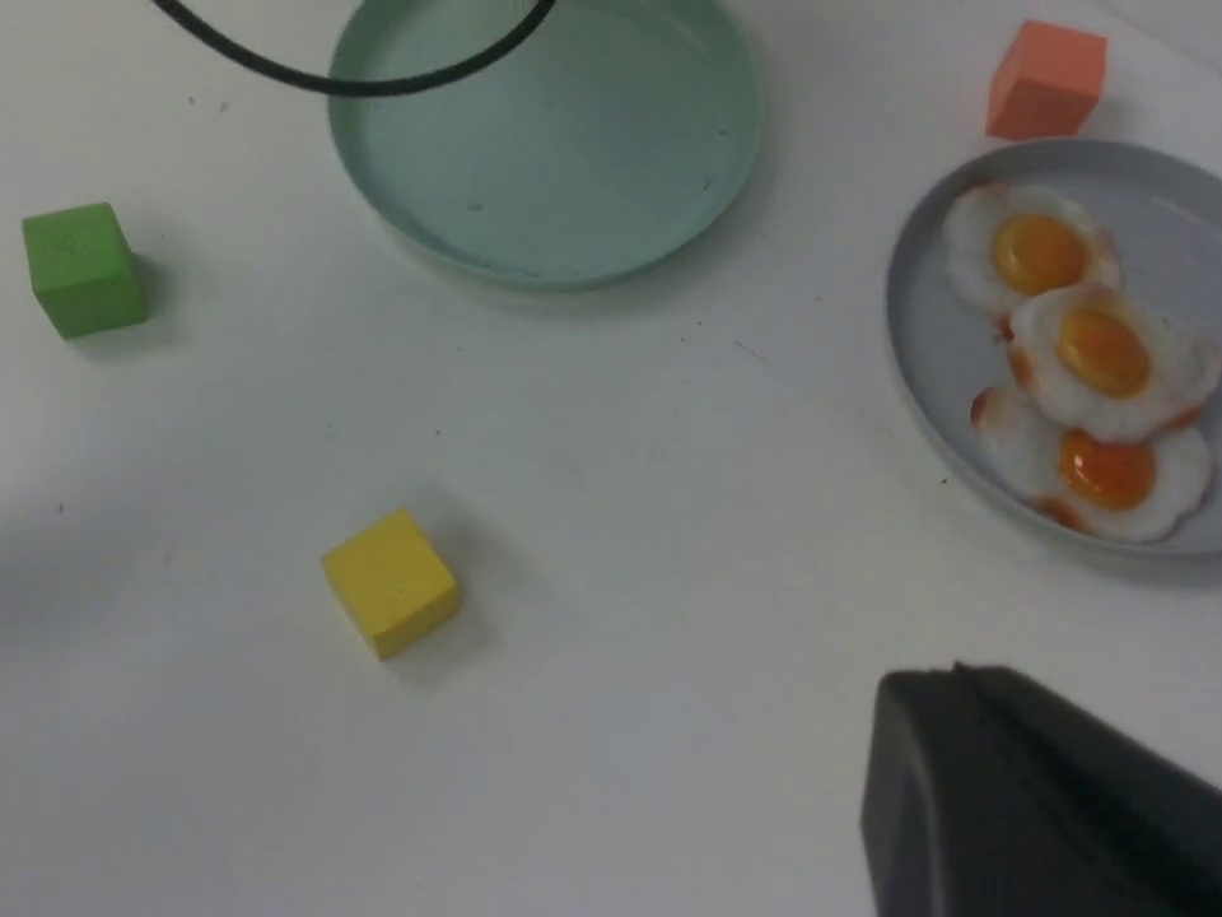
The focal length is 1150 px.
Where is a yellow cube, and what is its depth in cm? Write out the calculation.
Location: (391, 577)
Opposite edges: (360, 534), (426, 633)
Size in pixels = √((426 − 360)² + (633 − 534)²) = 119 px
True size ≈ 4.3 cm
Distance = focal length × true size ÷ size in pixels = 1150 × 4.3 ÷ 119 = 41.6 cm
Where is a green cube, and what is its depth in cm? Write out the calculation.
Location: (79, 256)
Opposite edges: (69, 209), (96, 331)
Size in pixels = √((96 − 69)² + (331 − 209)²) = 125 px
True size ≈ 4.8 cm
Distance = focal length × true size ÷ size in pixels = 1150 × 4.8 ÷ 125 = 44.2 cm
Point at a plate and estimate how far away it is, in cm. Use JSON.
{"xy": [549, 170], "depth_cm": 50.2}
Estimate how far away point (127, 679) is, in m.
0.416
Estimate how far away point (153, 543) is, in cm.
43.5
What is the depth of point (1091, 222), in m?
0.492
